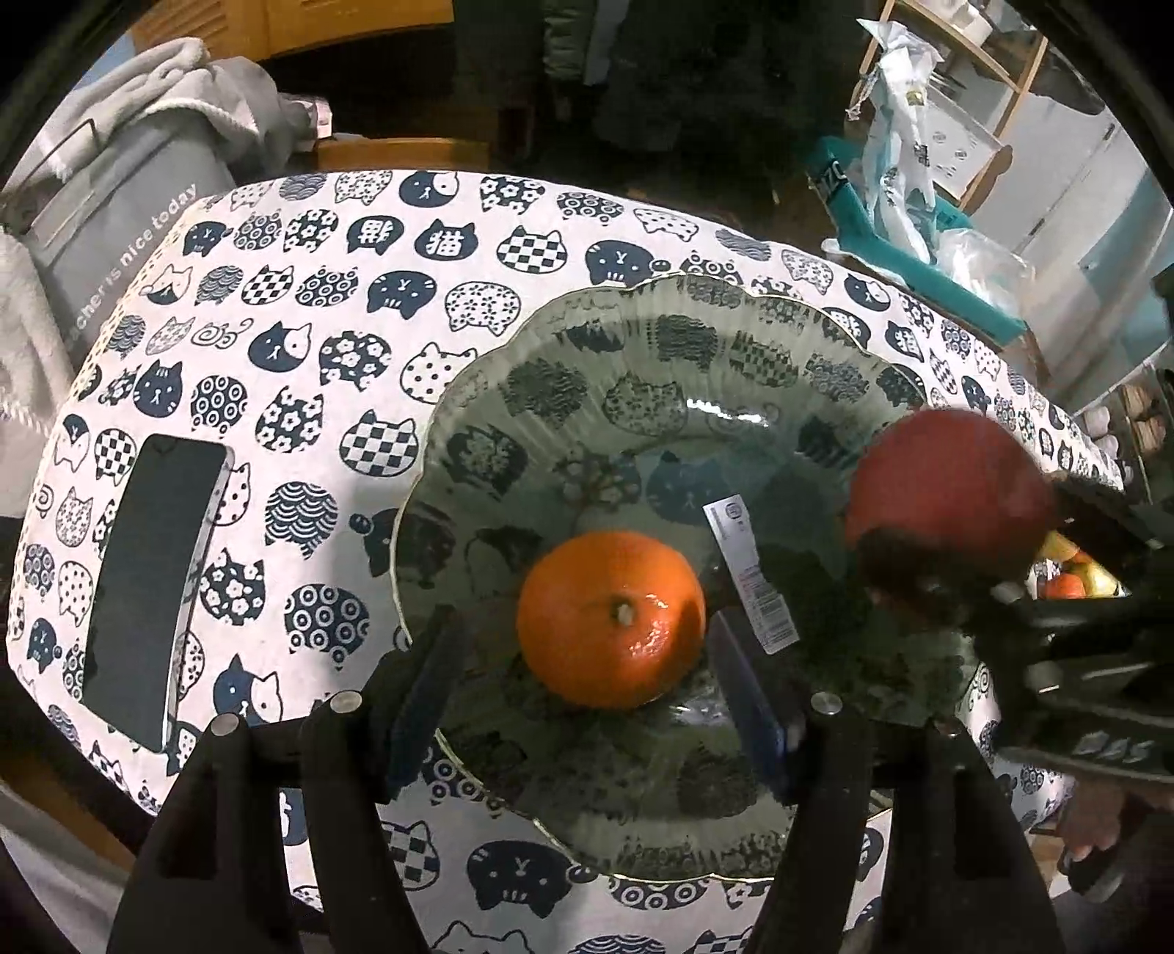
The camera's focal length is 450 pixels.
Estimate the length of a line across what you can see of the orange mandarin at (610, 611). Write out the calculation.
Real size ~ 5.8 cm
Endpoints: (610, 530), (610, 709)
Size in the image = 709 - 530 = 179 px
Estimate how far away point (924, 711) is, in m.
0.158
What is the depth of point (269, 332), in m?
0.199
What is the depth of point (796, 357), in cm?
20.8
